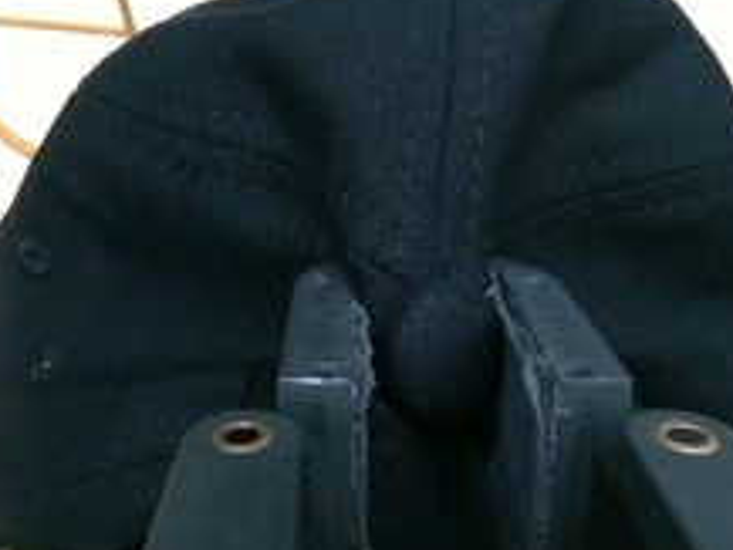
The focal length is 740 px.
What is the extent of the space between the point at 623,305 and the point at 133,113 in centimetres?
9.2

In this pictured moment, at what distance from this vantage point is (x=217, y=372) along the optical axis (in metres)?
0.125

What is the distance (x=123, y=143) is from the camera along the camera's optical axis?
129mm

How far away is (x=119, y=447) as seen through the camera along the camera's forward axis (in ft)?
0.400

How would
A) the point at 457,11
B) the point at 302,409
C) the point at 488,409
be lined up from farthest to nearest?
the point at 457,11 → the point at 488,409 → the point at 302,409

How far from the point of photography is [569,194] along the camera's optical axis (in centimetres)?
12.5

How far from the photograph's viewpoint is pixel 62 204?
0.139m

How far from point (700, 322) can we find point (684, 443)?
64 mm

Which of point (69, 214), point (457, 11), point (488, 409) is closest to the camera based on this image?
point (488, 409)

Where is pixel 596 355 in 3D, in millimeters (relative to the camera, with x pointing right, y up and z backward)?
(25, -9, -79)

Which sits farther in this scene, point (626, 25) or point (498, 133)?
point (626, 25)

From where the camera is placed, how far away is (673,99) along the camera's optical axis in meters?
0.133

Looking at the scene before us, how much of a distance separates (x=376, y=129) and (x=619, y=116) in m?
0.050

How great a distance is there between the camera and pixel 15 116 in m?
0.336

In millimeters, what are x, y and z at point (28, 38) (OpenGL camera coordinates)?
(-164, 115, -352)

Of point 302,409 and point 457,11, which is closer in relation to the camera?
point 302,409

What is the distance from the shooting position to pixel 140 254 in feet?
0.439

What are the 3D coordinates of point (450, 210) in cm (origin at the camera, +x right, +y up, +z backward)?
(1.2, 0.9, -10.3)

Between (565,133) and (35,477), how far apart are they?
0.362 feet

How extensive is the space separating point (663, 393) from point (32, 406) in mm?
111

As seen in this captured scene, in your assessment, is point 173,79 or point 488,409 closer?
point 488,409

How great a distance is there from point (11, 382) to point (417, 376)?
0.085 meters

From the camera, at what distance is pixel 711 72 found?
0.452 feet
